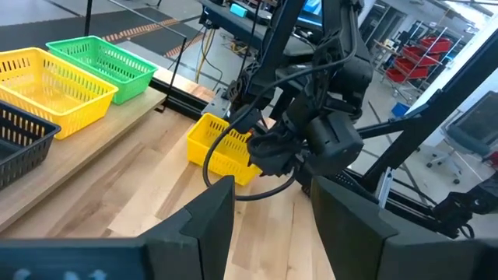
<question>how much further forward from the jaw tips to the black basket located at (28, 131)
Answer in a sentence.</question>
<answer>Ignoring sideways offset, the black basket located at (28, 131) is ahead of the fingertips along the gripper's pointing direction by 20.1 cm.</answer>
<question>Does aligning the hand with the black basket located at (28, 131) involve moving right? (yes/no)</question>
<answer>no</answer>
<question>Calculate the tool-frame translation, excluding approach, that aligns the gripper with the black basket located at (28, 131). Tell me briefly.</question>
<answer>You'd move 29.1 cm left and 3.9 cm down.</answer>
